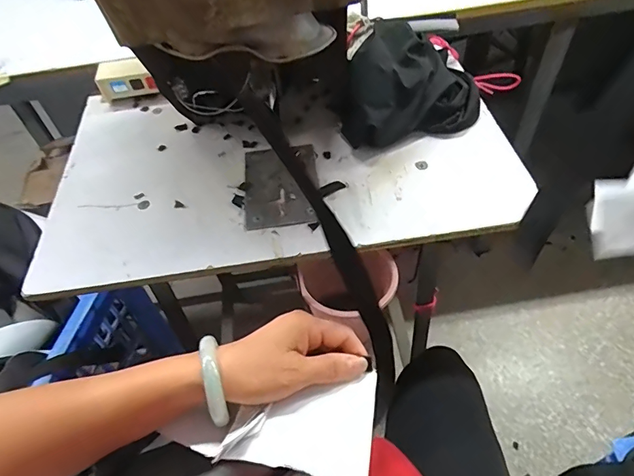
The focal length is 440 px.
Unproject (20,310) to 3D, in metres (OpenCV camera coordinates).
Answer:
(-0.600, 0.146, 0.888)

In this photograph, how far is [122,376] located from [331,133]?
39.9 centimetres

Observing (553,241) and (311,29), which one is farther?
(553,241)

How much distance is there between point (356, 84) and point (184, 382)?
1.372 feet

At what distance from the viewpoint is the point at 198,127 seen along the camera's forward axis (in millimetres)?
653

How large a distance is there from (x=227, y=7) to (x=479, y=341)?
39.91 inches

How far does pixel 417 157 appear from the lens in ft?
1.892

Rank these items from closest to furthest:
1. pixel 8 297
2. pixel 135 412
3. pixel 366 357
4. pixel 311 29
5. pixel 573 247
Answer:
pixel 135 412 < pixel 366 357 < pixel 311 29 < pixel 8 297 < pixel 573 247

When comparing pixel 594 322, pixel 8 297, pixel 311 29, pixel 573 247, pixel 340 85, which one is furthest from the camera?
pixel 573 247

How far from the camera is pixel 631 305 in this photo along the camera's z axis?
1127mm

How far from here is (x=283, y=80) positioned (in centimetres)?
66.9

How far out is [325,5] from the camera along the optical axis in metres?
0.373

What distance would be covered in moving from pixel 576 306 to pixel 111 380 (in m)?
1.171

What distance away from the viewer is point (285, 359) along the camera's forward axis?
0.337 metres

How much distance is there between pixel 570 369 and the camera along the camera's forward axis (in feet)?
3.474

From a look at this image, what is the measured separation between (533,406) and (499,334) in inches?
7.19

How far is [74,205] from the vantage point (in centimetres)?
57.0

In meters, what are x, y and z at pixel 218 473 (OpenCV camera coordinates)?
(-0.076, 0.182, 0.339)

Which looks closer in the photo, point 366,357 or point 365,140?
point 366,357

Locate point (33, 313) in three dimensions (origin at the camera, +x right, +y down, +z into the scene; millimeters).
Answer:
(-579, 154, 896)

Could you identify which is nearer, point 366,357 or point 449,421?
point 366,357

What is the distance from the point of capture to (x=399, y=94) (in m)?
0.564

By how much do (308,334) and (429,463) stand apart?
0.918ft
